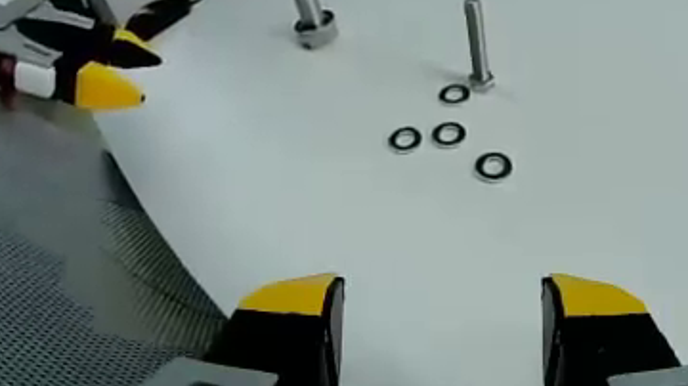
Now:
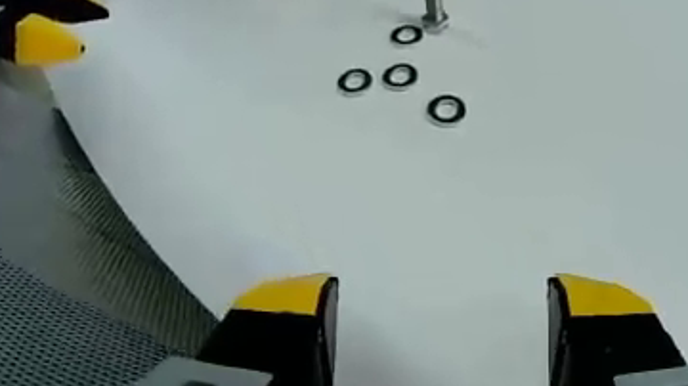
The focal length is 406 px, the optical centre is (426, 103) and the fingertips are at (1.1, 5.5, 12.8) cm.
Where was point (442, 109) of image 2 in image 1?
[489, 166]
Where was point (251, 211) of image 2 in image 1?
[301, 259]
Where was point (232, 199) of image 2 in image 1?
[282, 247]
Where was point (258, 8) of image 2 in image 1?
[307, 65]
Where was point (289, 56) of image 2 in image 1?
[339, 114]
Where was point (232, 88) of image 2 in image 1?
[283, 143]
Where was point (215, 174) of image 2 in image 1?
[266, 223]
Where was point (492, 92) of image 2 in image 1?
[536, 145]
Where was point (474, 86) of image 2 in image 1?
[522, 142]
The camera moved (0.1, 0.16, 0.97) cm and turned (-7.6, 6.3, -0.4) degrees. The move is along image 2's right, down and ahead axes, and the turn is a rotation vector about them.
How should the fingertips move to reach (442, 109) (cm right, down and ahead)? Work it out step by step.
In image 1: (489, 166)
Lens distortion: small
Corrected for the turn = (489, 166) rotated by (7.6, -6.3, 0.4) degrees = (443, 111)
Parallax in y = 111 - 109 = 2 px, too small to triangulate
Estimated depth ≈ 20.6 cm
Right of the camera = (x - centre x) · depth / focal length = (442 - 426) · 20.6 / 406 = 0.8 cm
Down from the camera = (y - centre y) · depth / focal length = (109 - 103) · 20.6 / 406 = 0.3 cm
Offset = (right, down, depth) - fingertips = (0.8, 0.3, 20.6) - (1.1, 5.5, 12.8) = (-0.3, -5.2, 7.8) cm
Between the fingers? no
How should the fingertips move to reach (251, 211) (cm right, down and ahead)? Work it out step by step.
In image 1: (301, 259)
Lens distortion: too large to triangulate
Estimated depth ≈ 17.6 cm
Right of the camera ≈ -8.4 cm
Down from the camera ≈ 5.1 cm
Offset = (right, down, depth) - fingertips = (-8.4, 5.1, 17.6) - (1.1, 5.5, 12.8) = (-9.5, -0.4, 4.8) cm
Between the fingers? no
